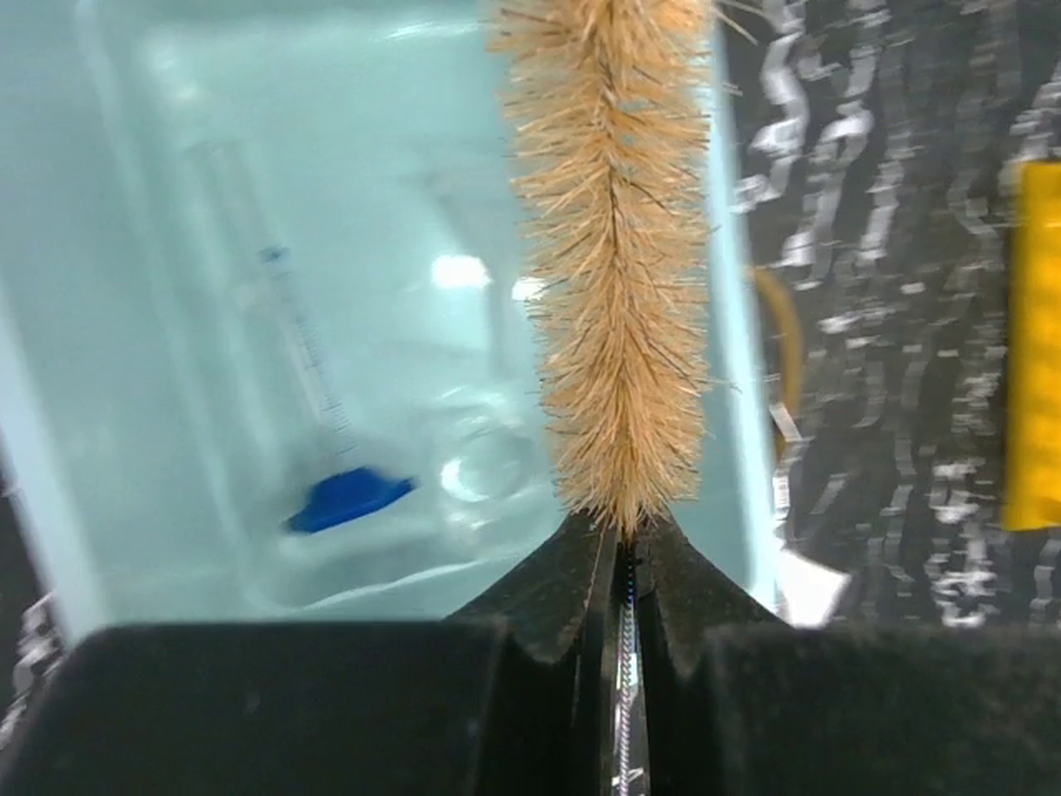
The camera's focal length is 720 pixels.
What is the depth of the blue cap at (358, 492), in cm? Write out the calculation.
True size ~ 4.5 cm
Edge pixels: (293, 514), (397, 479)
Apparent size = sqrt((397 - 293)**2 + (514 - 479)**2) = 110 px
Distance from the camera = focal length * true size / apparent size = 720 * 4.5 / 110 = 29.5 cm
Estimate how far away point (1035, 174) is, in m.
0.429
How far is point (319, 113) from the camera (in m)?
0.315
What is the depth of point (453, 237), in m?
0.340
